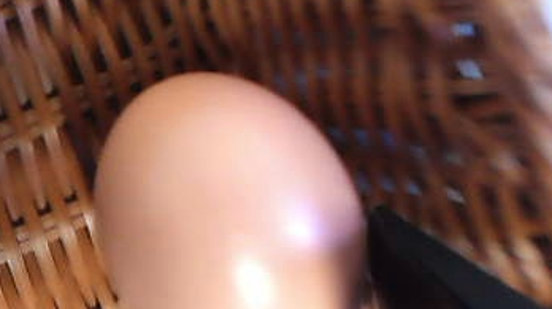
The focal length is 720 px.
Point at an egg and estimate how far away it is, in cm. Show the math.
Position in the image: (229, 224)
Opposite edges: (97, 236), (364, 236)
Apparent size = 364 − 97 = 267 px
Real size ≈ 4.4 cm
Depth = focal length × real size ÷ apparent size = 720 × 4.4 ÷ 267 = 11.9 cm
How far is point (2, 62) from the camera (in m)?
0.134
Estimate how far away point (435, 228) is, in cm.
12.7
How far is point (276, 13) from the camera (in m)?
0.132
